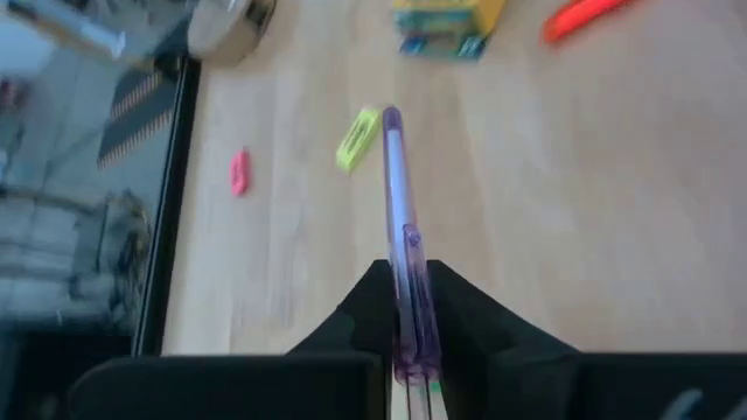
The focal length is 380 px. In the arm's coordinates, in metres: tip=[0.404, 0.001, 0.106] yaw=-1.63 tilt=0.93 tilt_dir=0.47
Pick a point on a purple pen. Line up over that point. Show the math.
Purple pen: pixel (416, 343)
Going straight down, the gripper lands at: (517, 321)
Gap right in the image ≈ 0.009 m (measured parallel to the ground, though from here the point appears left of the landing spot)
Gap up in the image ≈ -0.019 m
Image right, in the arm's axes = (cos(yaw), sin(yaw)) = (cos(-1.63), sin(-1.63)) = (-0.059, -0.998)
Image up, in the arm's axes = (-sin(yaw), cos(yaw)) = (0.998, -0.059)
Move = gap right · image right + gap up · image up = 0.009 · (-0.059, -0.998) + (-0.019) · (0.998, -0.059) = (-0.019, -0.008) m
Target = tip + move = (0.404, 0.001) + (-0.019, -0.008) = (0.385, -0.007) m
Distance to move = √((-0.019)² + (-0.008)²) = 0.021 m
Lined up before the move (within 0.02 m)? 0.021 ≥ 0.02, so no
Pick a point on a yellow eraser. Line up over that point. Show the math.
Yellow eraser: pixel (364, 128)
Going straight down, the gripper lands at: (517, 321)
Gap right in the image ≈ -0.090 m
Gap up in the image ≈ 0.150 m
Image right, in the arm's axes = (cos(yaw), sin(yaw)) = (cos(-1.63), sin(-1.63)) = (-0.059, -0.998)
Image up, in the arm's axes = (-sin(yaw), cos(yaw)) = (0.998, -0.059)
Move = gap right · image right + gap up · image up = -0.090 · (-0.059, -0.998) + 0.150 · (0.998, -0.059) = (0.155, 0.081) m
Target = tip + move = (0.404, 0.001) + (0.155, 0.081) = (0.559, 0.082) m
Distance to move = √(0.155² + 0.081²) = 0.175 m
Lined up before the move (within 0.02 m)? 0.175 ≥ 0.02, so no
